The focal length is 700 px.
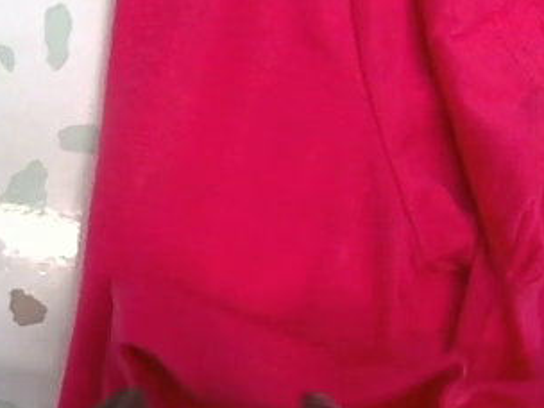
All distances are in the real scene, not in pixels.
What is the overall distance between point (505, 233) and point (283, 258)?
7.4cm

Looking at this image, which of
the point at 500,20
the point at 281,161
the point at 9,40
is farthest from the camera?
the point at 500,20

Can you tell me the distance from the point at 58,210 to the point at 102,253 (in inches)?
0.68

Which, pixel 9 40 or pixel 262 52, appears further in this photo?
pixel 262 52

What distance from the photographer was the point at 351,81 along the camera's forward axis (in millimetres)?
225

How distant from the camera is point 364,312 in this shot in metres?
0.220

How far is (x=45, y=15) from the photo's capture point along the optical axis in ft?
0.644

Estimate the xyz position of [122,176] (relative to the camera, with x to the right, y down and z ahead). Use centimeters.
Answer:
(-4.2, -0.7, 19.6)

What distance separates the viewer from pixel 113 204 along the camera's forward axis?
194 mm

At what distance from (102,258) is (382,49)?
11.1 cm

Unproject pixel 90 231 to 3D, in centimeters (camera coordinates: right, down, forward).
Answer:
(-5.0, 0.8, 19.1)

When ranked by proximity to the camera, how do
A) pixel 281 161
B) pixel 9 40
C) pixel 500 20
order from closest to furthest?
pixel 9 40 < pixel 281 161 < pixel 500 20

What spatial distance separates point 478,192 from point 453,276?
1.13 inches

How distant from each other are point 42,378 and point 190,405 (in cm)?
4.1

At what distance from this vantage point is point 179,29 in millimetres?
206

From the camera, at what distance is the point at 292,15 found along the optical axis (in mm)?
220

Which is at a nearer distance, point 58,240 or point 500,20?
point 58,240

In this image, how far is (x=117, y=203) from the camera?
195mm

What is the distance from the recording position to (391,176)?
225 mm

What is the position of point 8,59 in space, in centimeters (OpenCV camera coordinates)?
(-7.1, -3.8, 19.1)

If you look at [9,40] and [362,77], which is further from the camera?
[362,77]

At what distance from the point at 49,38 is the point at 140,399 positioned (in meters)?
0.110

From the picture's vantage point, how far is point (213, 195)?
0.670 feet
